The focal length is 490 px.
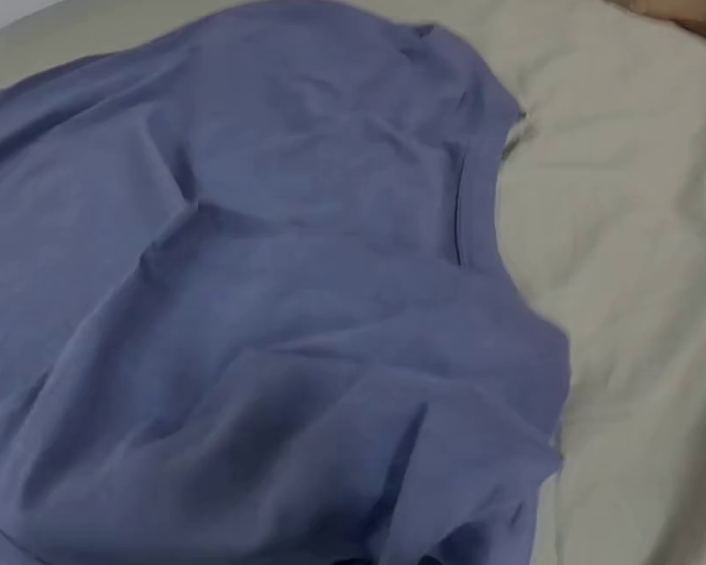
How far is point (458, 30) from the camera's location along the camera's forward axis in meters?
0.39

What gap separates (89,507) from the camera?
0.13 meters

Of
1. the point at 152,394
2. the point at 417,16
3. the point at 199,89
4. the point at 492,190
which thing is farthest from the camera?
the point at 417,16

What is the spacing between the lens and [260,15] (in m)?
0.34

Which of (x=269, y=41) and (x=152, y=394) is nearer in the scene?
(x=152, y=394)

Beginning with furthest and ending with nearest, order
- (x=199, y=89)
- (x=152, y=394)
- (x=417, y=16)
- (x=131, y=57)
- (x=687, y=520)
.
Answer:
(x=417, y=16) > (x=131, y=57) > (x=199, y=89) > (x=152, y=394) > (x=687, y=520)

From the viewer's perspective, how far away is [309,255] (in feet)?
0.62

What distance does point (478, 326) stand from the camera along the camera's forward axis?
0.17 m

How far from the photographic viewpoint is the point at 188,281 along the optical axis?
0.616ft

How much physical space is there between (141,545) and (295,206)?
15.3cm

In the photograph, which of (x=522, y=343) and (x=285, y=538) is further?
(x=522, y=343)

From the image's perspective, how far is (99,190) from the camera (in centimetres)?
25.9

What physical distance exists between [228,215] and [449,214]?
97mm

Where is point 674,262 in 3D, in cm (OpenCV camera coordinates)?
(14.8, -1.3, 19.7)

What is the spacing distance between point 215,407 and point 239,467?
0.073 ft

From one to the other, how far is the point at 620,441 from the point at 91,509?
0.18 m

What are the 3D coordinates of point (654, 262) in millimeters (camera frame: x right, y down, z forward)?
(137, -13, 198)

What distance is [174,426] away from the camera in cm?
15.3

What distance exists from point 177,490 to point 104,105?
0.30m

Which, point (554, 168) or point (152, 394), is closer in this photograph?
point (152, 394)

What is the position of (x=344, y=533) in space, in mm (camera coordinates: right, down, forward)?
(-3, 70, 126)

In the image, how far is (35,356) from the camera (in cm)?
18.1

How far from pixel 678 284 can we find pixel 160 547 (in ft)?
0.75
